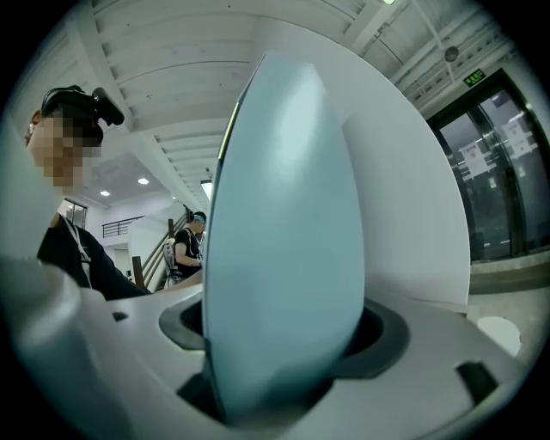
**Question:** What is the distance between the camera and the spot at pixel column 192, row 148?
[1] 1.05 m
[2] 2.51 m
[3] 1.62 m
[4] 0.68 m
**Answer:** 3

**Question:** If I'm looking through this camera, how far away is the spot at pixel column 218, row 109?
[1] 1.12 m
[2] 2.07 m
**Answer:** 1

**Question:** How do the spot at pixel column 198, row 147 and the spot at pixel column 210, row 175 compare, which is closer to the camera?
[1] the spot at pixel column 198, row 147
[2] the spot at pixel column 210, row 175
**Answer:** 1

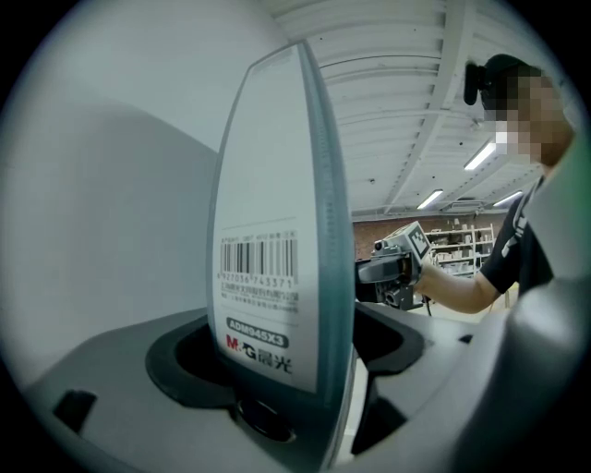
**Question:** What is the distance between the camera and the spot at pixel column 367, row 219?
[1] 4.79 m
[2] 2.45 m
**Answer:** 1

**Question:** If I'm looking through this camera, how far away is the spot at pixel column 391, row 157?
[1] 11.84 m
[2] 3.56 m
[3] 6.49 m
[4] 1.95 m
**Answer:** 4

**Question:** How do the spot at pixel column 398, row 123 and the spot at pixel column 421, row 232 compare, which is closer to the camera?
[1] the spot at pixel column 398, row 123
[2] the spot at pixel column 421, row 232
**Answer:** 2

